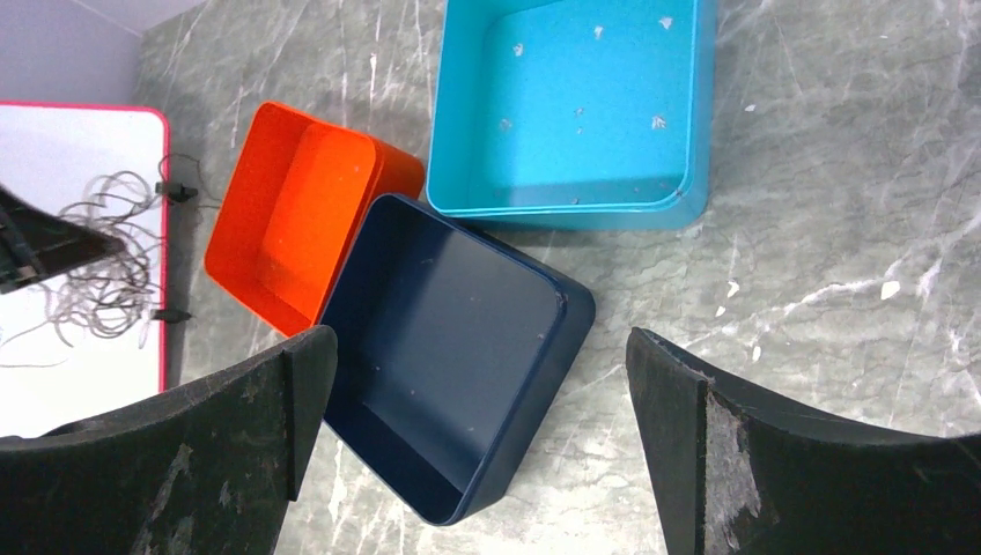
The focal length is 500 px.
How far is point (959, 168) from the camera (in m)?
0.261
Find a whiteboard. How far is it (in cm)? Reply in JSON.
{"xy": [66, 143], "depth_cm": 58.0}
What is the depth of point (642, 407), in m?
0.130
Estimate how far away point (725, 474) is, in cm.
8.3
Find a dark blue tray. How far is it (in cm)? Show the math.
Location: (461, 323)
Endpoints: (377, 473), (494, 239)
Span in the image = √((494 - 377)² + (473 - 239)²) = 262 px
True span ≈ 19.2 cm
Depth = focal length · true span / span in the image = 500 · 19.2 / 262 = 36.6 cm
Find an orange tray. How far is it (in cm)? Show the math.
Location: (315, 170)
Endpoints: (272, 327), (346, 128)
Span in the image = √((346 - 272)² + (327 - 128)²) = 212 px
True span ≈ 20.5 cm
Depth = focal length · true span / span in the image = 500 · 20.5 / 212 = 48.3 cm
